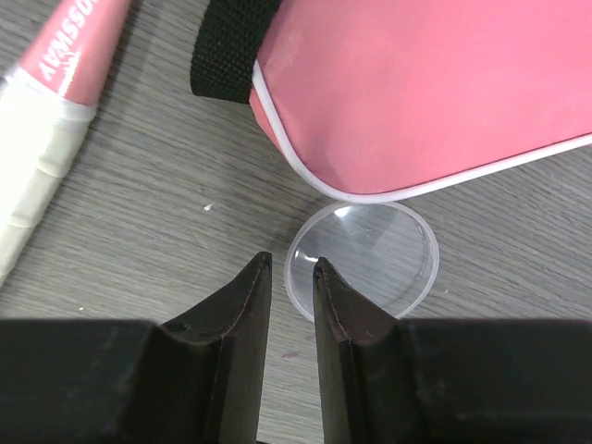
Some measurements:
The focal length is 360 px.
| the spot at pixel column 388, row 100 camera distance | 0.108 m |
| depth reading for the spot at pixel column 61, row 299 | 0.159 m |
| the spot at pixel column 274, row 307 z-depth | 0.170 m |
